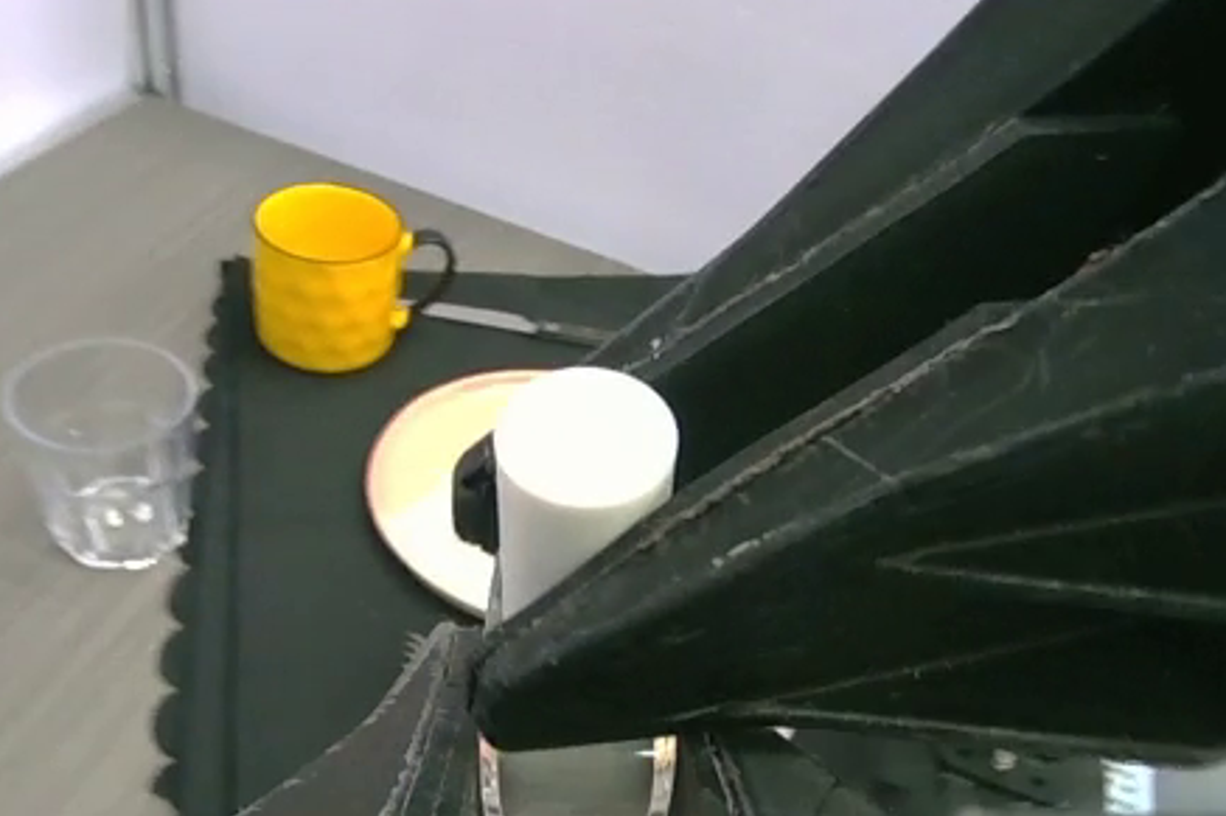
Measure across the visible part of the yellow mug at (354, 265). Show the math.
Actual size ~ 11.0 cm
Edge pixels: (354, 189), (354, 368)
Size in pixels = 368 - 189 = 179 px
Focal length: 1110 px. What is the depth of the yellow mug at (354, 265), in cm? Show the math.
Depth = focal length * actual size / size in pixels = 1110 * 11.0 / 179 = 68.2 cm
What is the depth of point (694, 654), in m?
0.093
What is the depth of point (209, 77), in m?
0.920
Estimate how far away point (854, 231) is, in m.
0.094
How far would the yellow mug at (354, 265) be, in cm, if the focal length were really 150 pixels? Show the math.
Depth = focal length * actual size / size in pixels = 150 * 11.0 / 179 = 9.2 cm
